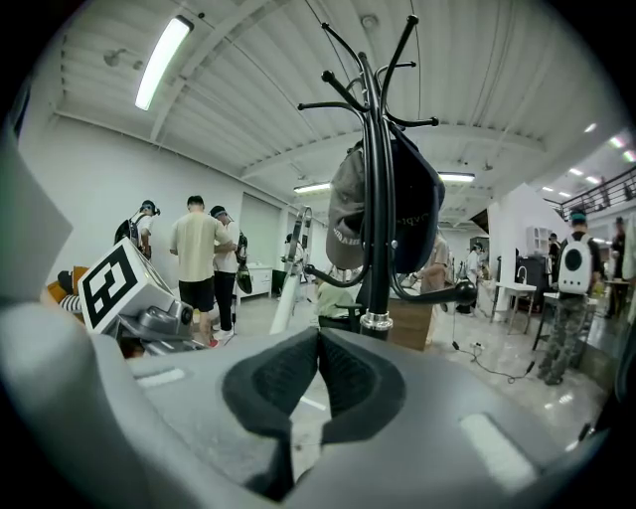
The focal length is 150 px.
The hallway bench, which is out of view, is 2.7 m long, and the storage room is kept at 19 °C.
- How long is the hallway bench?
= 2.7 m
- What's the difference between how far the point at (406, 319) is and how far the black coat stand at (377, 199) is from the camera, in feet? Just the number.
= 3.3
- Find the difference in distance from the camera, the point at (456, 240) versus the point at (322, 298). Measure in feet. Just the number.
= 7.4
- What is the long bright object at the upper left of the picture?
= It is a ceiling light that is switched on.
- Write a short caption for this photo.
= Caps hanging on a rack in a busy white room
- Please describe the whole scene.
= A gripper's view looks out on a bright white room with a ribbed ceiling and strip lights. A black rack with caps hanging on it stands just ahead. Several people are standing around the room, and a white block with a black square marker is on the left.
